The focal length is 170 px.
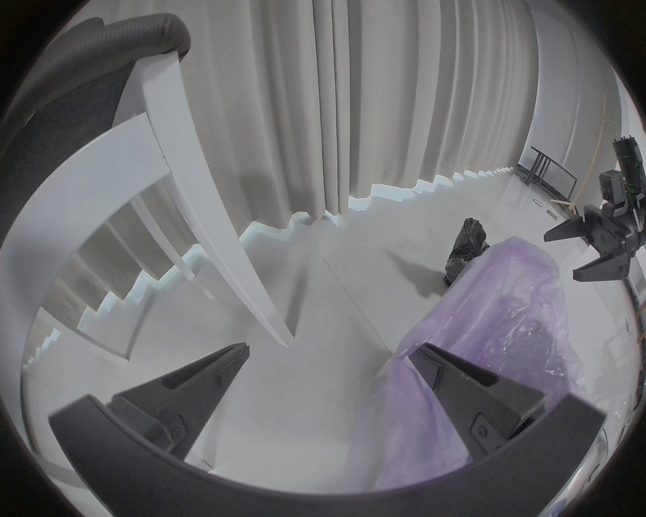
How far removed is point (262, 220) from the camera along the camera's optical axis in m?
0.566

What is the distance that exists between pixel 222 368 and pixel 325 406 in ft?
0.978

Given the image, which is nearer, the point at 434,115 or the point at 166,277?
the point at 166,277

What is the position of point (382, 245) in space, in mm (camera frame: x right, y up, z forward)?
(187, 43, 529)

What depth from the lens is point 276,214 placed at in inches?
20.63

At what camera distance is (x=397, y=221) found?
0.607 metres

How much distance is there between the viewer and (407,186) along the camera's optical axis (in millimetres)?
713

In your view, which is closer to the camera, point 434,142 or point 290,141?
point 290,141

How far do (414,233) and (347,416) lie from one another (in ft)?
1.847

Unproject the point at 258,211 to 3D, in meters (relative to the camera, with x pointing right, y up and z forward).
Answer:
(-0.212, 0.159, 0.542)

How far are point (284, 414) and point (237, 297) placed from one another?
0.296m

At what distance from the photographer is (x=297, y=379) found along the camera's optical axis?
0.296 meters

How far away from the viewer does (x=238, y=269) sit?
0.153 m

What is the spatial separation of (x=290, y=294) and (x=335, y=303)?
0.112 meters

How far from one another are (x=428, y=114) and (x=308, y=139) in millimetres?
515

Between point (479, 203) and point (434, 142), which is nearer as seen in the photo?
point (434, 142)

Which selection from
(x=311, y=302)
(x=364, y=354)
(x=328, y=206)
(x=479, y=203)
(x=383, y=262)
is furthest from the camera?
(x=479, y=203)

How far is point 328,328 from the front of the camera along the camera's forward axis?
367 millimetres

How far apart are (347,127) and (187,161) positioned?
1.556 ft

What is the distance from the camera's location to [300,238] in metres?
0.563

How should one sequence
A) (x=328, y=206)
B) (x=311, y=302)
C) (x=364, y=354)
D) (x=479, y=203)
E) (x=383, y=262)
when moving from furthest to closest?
(x=479, y=203) > (x=328, y=206) > (x=383, y=262) > (x=311, y=302) > (x=364, y=354)

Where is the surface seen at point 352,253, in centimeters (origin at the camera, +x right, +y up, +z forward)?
(8.7, 1.9, 51.1)

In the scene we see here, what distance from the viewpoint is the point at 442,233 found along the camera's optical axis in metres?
0.559
